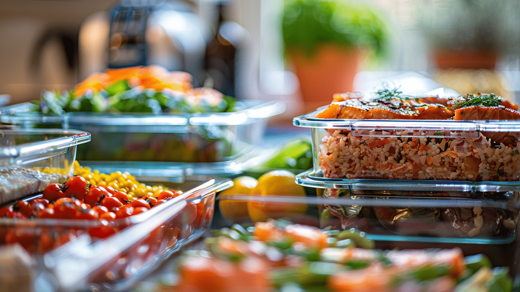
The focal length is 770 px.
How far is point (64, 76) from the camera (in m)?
1.271
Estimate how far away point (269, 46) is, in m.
1.446
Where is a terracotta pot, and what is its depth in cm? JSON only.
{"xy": [325, 73], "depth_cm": 108.2}
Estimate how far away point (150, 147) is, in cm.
74.9
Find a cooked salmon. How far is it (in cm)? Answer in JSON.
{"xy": [385, 110], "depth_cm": 61.5}
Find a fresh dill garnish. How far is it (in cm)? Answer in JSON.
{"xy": [479, 100], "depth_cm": 61.5}
